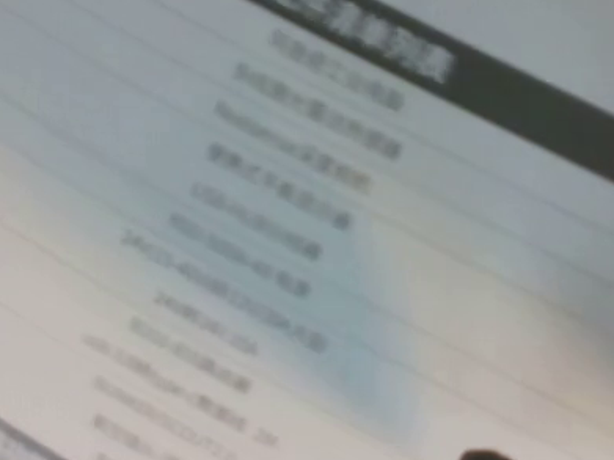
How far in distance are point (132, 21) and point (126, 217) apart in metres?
0.028

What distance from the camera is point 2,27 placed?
0.463 ft

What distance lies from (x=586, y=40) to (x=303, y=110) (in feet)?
0.118

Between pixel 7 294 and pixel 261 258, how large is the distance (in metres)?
0.043

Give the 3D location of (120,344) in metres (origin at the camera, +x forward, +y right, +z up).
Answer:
(0.141, -0.028, -0.017)

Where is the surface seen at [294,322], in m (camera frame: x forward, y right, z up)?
(0.131, -0.002, -0.013)

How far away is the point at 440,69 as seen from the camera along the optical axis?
12.1 centimetres

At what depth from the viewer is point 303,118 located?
127 mm

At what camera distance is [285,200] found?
0.129m

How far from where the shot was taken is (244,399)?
0.136 m

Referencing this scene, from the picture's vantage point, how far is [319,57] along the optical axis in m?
0.125

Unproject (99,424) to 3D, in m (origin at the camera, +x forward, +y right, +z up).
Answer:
(0.144, -0.032, -0.030)

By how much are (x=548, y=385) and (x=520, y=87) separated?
39 millimetres

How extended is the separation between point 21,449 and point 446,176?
0.081 m

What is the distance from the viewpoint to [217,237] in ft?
0.437

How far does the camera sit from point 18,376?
14.8 centimetres

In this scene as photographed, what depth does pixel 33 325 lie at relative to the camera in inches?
5.74

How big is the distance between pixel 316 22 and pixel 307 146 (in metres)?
0.016
